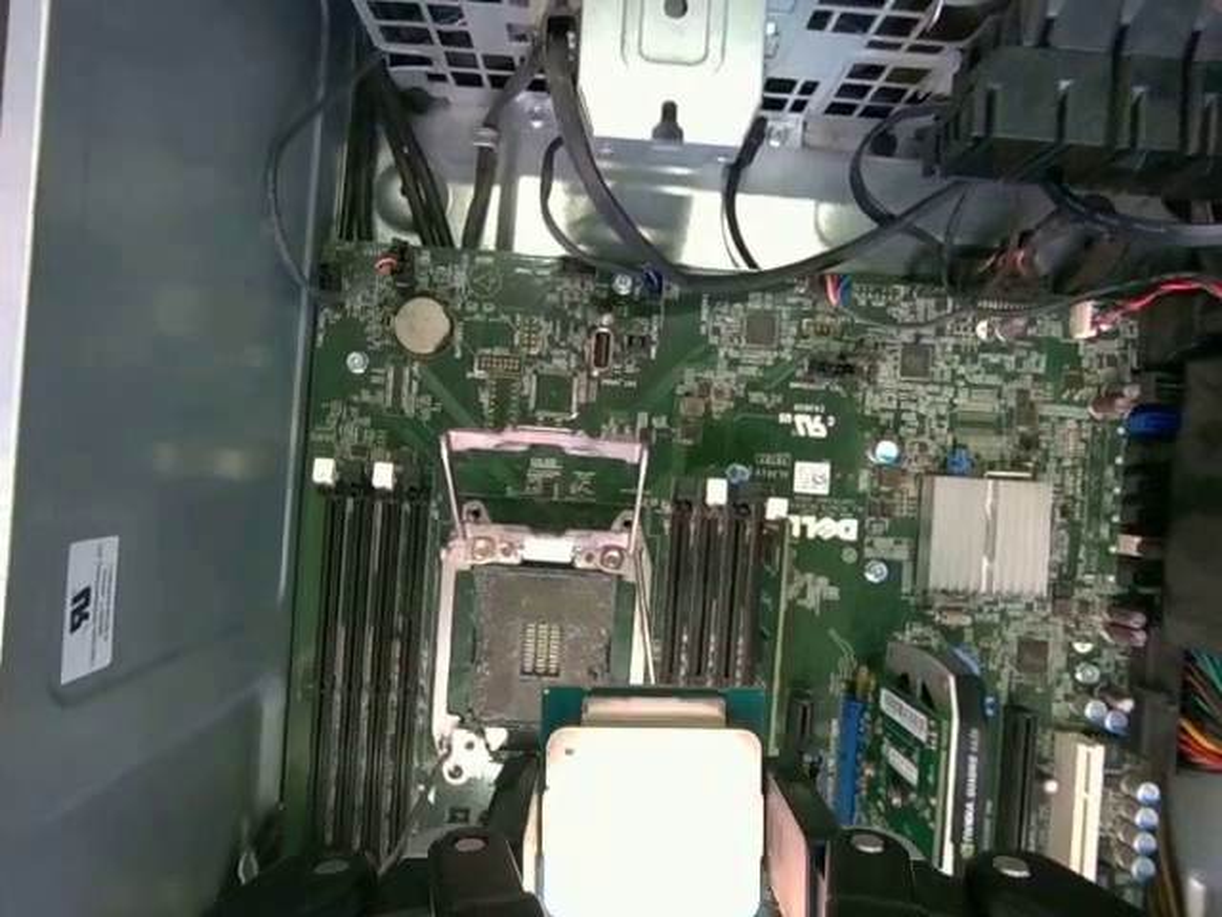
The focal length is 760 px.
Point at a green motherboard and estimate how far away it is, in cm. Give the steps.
Position in the image: (804, 428)
Edge pixels: (301, 546), (1109, 594)
Size in pixels = sqrt((1109 - 301)^2 + (594 - 546)^2) = 809 px
True size ≈ 30.1 cm
Depth = focal length * true size / size in pixels = 760 * 30.1 / 809 = 28.3 cm
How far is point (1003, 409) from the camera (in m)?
0.282
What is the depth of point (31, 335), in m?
0.137
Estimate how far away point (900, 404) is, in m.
0.281
